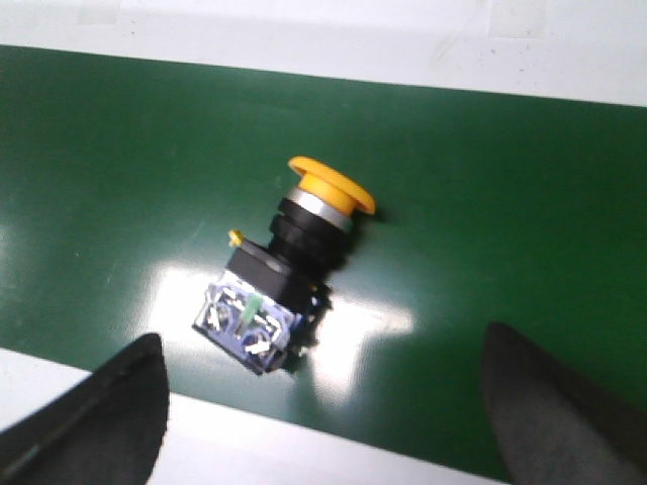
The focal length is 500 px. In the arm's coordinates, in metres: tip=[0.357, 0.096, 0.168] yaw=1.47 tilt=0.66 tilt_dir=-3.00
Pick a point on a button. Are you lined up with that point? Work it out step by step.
Button: pixel (288, 267)
Going straight down, the gripper lands at: (373, 369)
Error right in the picture ≈ -0.025 m
Error up in the picture ≈ 0.036 m
Picture right, in the arm's axes = (cos(yaw), sin(yaw)) = (cos(1.47), sin(1.47)) = (0.101, 0.995)
Picture up, in the arm's axes = (-sin(yaw), cos(yaw)) = (-0.995, 0.101)
Move = error right × picture right + error up × picture up = -0.025 × (0.101, 0.995) + 0.036 × (-0.995, 0.101) = (-0.038, -0.021) m
Target = tip + move = (0.357, 0.096) + (-0.038, -0.021) = (0.319, 0.075) m
Distance to move = √((-0.038)² + (-0.021)²) = 0.043 m
Lined up (within 0.02 m)? 0.043 ≥ 0.02, so no
